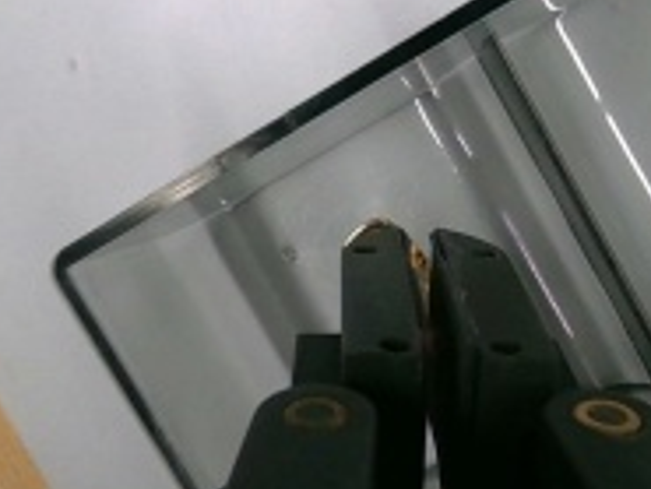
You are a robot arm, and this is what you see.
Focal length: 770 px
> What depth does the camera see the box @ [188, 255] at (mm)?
136 millimetres.
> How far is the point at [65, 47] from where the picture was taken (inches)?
5.3 inches.
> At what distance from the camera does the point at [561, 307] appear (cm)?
12.7 centimetres.
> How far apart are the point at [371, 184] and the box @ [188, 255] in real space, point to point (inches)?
1.4 inches.
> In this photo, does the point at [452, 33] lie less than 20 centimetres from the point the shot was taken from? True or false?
True.
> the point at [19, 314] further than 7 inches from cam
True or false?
False.
